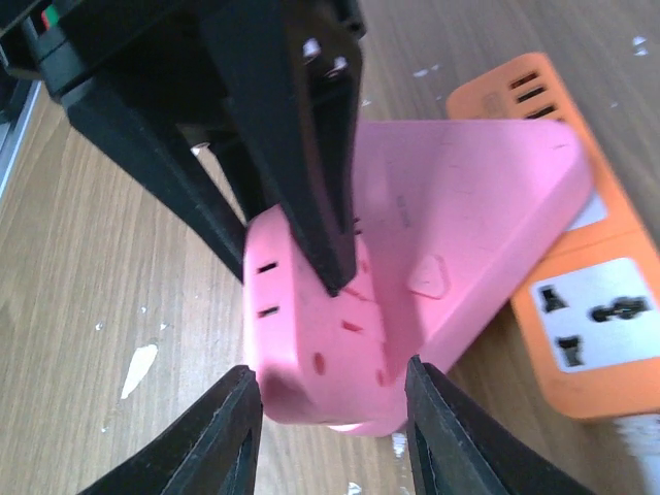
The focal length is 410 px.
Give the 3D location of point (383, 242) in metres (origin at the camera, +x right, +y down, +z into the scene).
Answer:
(0.020, -0.002, 0.157)

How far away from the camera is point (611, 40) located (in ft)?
0.781

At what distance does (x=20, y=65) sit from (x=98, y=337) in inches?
6.27

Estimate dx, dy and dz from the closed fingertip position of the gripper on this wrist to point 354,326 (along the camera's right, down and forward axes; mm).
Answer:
(6, -9, 28)

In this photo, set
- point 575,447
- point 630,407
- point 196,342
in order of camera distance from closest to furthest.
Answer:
point 630,407 → point 575,447 → point 196,342

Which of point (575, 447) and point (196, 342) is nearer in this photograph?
point (575, 447)

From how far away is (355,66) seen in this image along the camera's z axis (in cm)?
12.5

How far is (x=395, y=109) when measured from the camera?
0.825 feet

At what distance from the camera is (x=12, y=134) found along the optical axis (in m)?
0.339

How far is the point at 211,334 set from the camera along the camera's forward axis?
208 mm

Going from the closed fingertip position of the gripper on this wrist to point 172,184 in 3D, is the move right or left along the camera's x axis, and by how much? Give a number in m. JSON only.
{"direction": "left", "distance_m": 0.043}

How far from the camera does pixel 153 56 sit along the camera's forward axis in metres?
0.101

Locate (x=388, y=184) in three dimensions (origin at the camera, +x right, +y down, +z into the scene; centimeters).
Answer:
(2.3, -2.7, 16.7)

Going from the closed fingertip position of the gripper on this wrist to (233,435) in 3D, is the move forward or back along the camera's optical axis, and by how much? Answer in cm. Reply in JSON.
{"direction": "back", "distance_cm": 2.2}

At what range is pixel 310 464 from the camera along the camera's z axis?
0.555 ft

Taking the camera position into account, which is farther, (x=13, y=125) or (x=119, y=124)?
(x=13, y=125)

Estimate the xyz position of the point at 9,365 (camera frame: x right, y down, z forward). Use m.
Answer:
(-0.184, 0.067, 0.228)

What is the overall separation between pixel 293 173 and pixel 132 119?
0.141ft

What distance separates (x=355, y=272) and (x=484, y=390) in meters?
0.088

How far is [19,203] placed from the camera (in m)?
0.294

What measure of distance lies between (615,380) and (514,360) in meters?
0.045

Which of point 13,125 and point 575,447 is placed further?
point 13,125

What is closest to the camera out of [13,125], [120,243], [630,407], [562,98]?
[630,407]

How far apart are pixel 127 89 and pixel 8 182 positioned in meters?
0.288

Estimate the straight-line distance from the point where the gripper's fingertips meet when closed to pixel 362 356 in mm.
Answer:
27

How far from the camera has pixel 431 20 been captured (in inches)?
11.17

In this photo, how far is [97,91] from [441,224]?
11.3 centimetres
